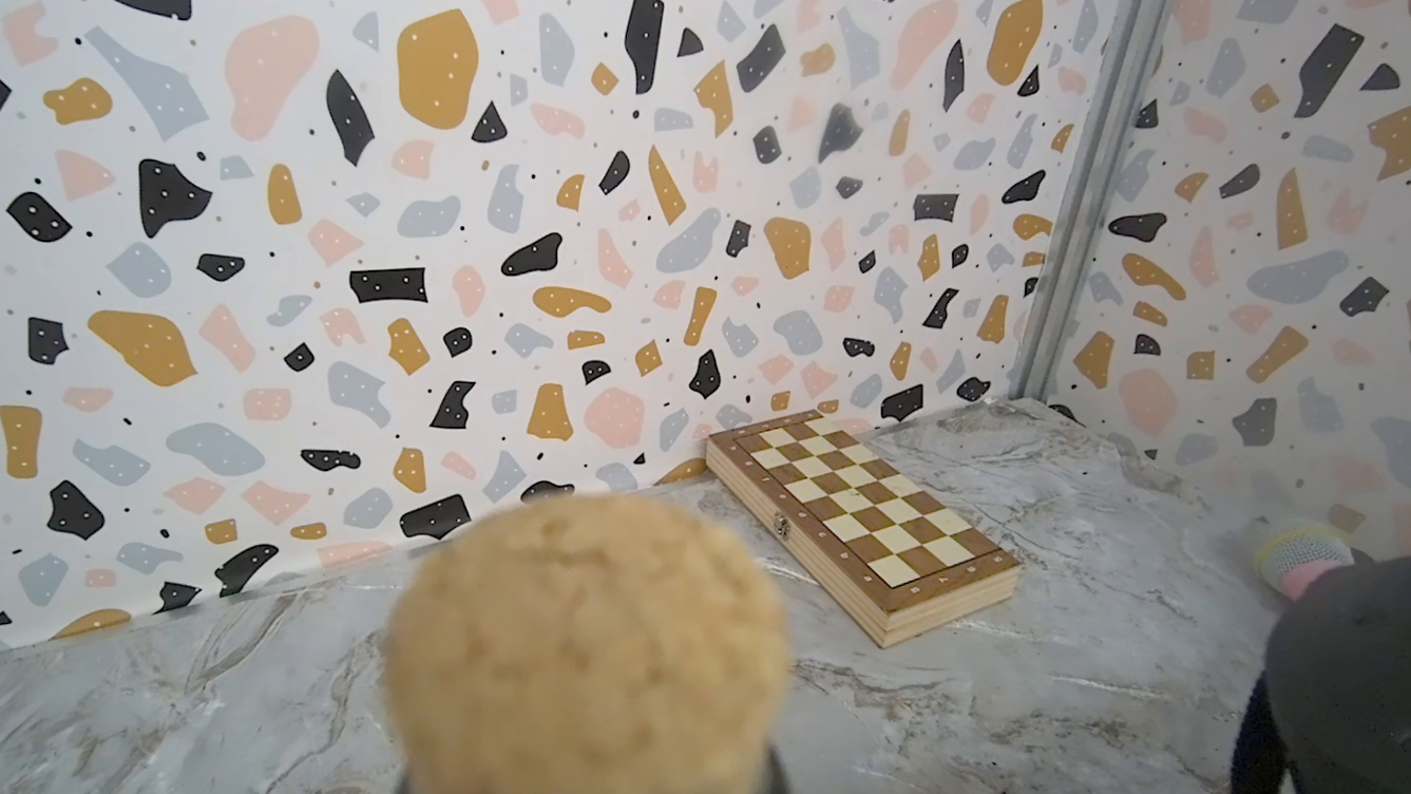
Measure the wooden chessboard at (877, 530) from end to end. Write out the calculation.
Physical size ≈ 23.3 cm
Edge pixels: (772, 420), (960, 616)
Apparent size = sqrt((960 - 772)^2 + (616 - 420)^2) = 272 px
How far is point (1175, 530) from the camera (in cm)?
59.1
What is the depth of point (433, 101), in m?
0.468
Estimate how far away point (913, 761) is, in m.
0.415
